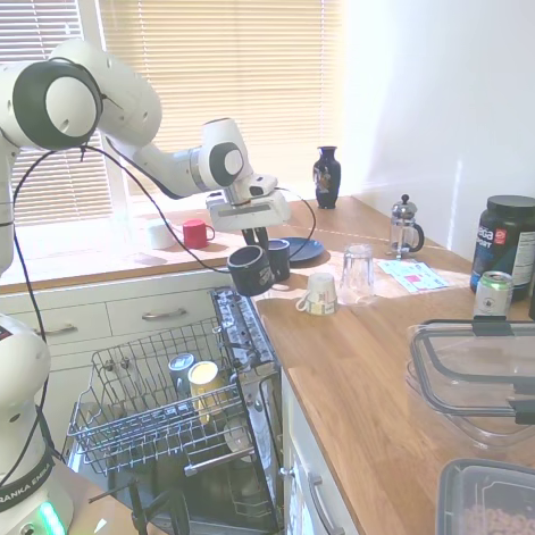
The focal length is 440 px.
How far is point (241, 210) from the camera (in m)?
1.040
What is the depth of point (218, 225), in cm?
108.9
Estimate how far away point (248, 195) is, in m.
0.986
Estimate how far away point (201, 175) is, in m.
0.889
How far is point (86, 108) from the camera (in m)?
0.555
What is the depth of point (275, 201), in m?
0.978
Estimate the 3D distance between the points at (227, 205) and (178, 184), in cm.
15.5
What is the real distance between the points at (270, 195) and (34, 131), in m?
0.535
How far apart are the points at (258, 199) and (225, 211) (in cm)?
10.8
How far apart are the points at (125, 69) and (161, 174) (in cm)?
27.0
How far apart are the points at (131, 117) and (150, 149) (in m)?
0.188
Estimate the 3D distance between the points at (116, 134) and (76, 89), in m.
0.166
